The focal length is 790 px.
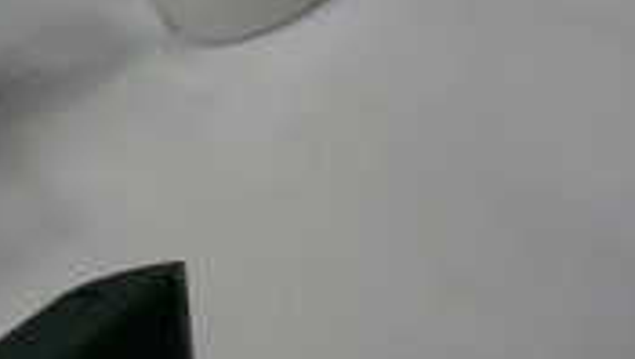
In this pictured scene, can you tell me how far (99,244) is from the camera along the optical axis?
0.298 metres

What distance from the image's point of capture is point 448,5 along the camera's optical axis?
30.8 centimetres

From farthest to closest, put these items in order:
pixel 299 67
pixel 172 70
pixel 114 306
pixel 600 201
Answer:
pixel 172 70 > pixel 299 67 > pixel 600 201 > pixel 114 306

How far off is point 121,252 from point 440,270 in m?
0.123

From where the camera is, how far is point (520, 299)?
0.199 metres

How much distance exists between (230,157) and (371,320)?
0.345 ft

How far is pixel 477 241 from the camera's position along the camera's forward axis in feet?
0.721

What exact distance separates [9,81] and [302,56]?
168mm

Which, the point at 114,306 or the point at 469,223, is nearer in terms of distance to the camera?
the point at 114,306

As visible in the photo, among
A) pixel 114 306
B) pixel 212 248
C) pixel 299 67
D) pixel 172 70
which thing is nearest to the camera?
pixel 114 306

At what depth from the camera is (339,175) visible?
26.6cm

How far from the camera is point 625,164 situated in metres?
0.213

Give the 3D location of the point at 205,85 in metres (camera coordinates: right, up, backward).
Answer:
(-0.043, 0.038, -0.343)

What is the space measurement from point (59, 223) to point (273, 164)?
88mm

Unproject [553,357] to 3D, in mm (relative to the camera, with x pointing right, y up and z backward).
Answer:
(57, -43, -183)

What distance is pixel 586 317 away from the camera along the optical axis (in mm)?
186

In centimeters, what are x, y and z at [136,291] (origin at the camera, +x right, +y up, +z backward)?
(-1.8, -1.2, -8.8)

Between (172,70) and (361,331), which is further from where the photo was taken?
(172,70)

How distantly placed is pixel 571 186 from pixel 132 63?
0.759 ft

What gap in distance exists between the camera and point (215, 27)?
1.156 ft

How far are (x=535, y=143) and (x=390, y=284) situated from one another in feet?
0.206

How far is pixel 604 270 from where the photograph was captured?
19.3cm
